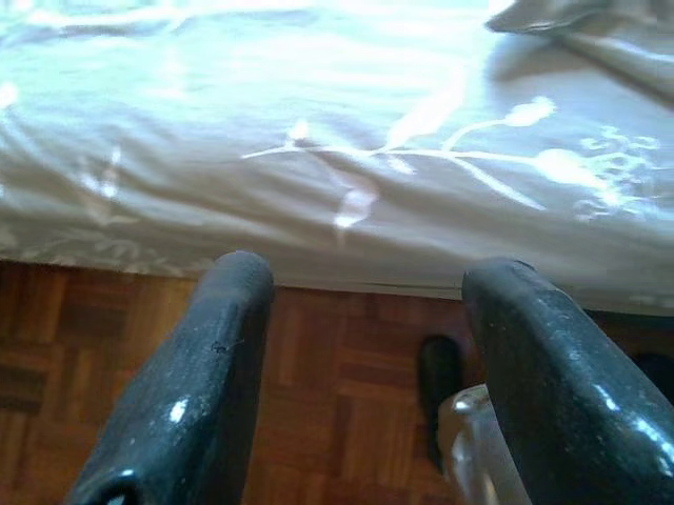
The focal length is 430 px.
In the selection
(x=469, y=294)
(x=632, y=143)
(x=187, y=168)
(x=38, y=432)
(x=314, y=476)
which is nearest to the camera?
(x=469, y=294)

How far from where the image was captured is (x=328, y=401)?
2.232 feet

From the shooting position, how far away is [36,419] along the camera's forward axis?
2.691 feet

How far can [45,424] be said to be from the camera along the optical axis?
0.82 metres

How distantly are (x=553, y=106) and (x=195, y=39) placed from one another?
0.24 meters

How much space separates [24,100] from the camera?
307 millimetres

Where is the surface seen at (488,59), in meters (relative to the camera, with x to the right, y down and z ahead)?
(0.094, -0.119, 0.259)

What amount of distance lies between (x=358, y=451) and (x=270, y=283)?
25.77 inches

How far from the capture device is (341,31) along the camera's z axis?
0.28 meters

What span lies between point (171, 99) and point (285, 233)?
0.12 metres

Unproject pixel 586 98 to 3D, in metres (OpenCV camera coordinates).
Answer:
(0.148, -0.091, 0.247)

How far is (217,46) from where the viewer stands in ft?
0.95

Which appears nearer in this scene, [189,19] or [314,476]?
[189,19]

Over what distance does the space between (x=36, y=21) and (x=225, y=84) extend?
0.531ft

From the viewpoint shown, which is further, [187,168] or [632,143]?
[187,168]

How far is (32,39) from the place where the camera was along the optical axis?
0.31 metres

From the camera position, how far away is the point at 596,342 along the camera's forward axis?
64 millimetres

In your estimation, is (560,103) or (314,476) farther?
(314,476)

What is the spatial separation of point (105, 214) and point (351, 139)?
198 millimetres

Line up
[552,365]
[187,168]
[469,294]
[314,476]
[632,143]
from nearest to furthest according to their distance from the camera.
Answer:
[552,365]
[469,294]
[632,143]
[187,168]
[314,476]

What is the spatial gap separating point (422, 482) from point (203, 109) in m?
0.63

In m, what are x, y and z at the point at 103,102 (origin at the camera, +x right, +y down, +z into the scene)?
(-0.165, -0.106, 0.297)

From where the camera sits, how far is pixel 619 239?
24.9cm
